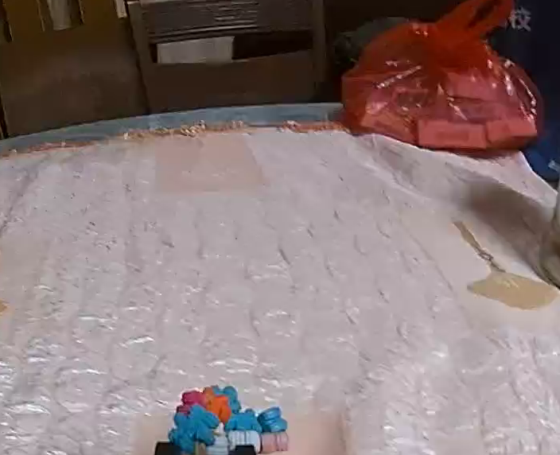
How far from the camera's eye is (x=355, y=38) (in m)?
0.811

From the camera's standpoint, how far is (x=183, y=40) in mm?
942

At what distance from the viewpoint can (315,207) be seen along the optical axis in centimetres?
40.0

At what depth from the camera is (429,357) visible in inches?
9.91

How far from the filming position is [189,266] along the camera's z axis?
329 millimetres

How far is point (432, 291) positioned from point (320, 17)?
2.657 feet

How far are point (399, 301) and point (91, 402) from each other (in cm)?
19.0

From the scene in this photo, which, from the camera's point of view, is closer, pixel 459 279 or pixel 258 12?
pixel 459 279

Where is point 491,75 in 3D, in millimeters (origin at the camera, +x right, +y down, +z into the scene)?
(222, -166, 460)

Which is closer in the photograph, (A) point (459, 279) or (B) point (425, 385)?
(B) point (425, 385)

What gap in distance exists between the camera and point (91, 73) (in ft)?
3.236

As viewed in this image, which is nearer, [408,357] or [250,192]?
[408,357]

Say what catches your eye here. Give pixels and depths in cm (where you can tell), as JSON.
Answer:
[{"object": "wooden chair", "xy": [227, 44]}, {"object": "multicoloured bead bracelet", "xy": [219, 418]}, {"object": "red plastic bag", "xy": [442, 88], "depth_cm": 48.4}]

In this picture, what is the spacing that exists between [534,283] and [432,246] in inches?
3.21

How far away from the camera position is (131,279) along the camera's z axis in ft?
1.041

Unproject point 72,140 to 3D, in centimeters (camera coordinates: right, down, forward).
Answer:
(-26.3, -12.3, 59.1)

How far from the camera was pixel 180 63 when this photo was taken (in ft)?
3.359

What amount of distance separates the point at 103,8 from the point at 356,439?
1.057m
